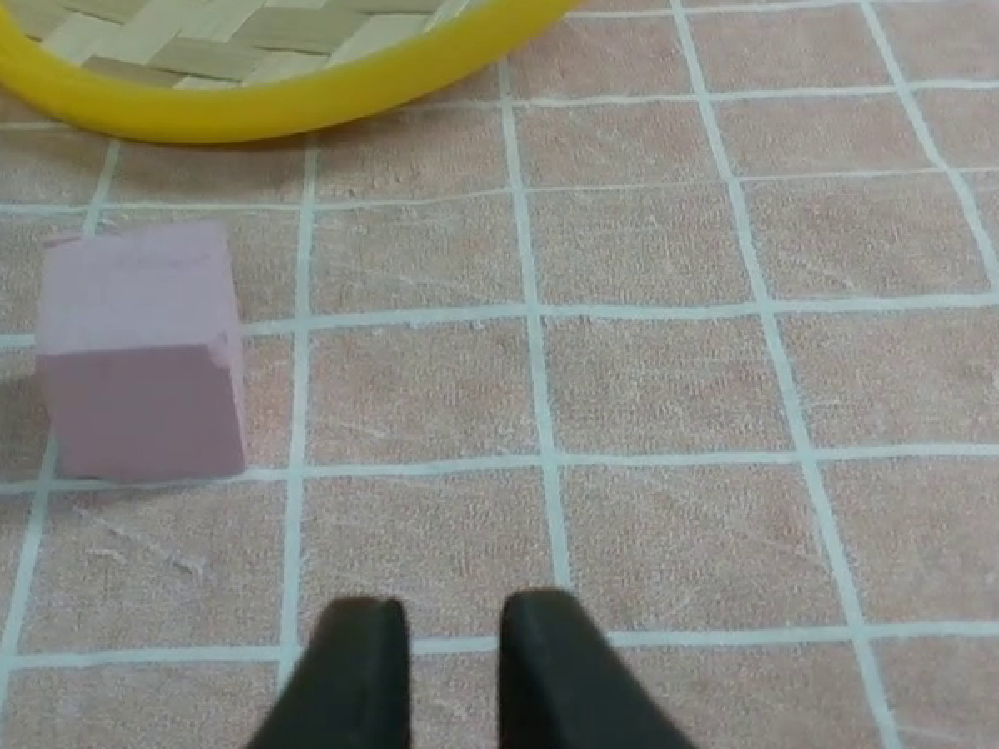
depth reading for the cube ... 9.7 inches.
object width the cube ... 1.3 inches.
